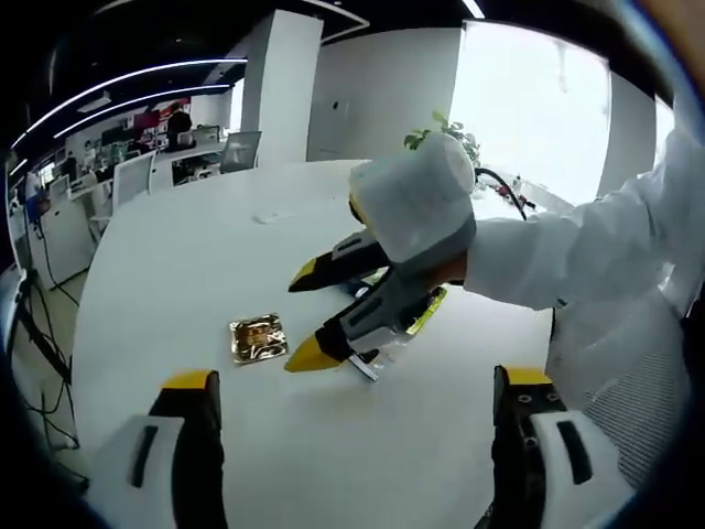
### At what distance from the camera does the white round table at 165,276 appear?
Approx. 11.4 inches

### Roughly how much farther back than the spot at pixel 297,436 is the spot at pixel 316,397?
Approx. 1.4 inches

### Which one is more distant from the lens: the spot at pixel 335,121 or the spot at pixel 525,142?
The spot at pixel 335,121

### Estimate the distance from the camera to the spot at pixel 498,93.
Approx. 62.1 inches

